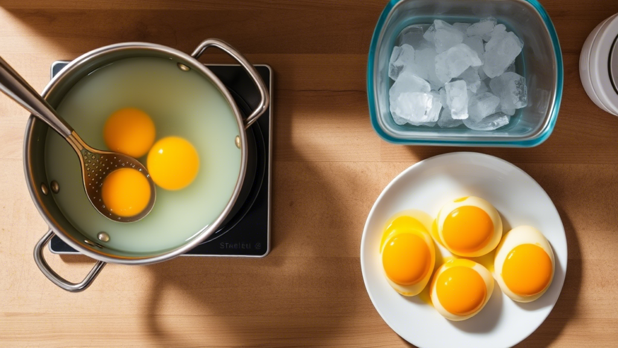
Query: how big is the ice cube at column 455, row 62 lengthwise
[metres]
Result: 0.040 metres
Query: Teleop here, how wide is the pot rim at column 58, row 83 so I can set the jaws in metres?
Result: 0.184 metres
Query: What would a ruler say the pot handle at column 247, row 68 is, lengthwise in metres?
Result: 0.073 metres
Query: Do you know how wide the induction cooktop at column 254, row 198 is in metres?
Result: 0.193 metres
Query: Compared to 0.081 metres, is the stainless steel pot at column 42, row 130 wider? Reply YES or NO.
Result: YES
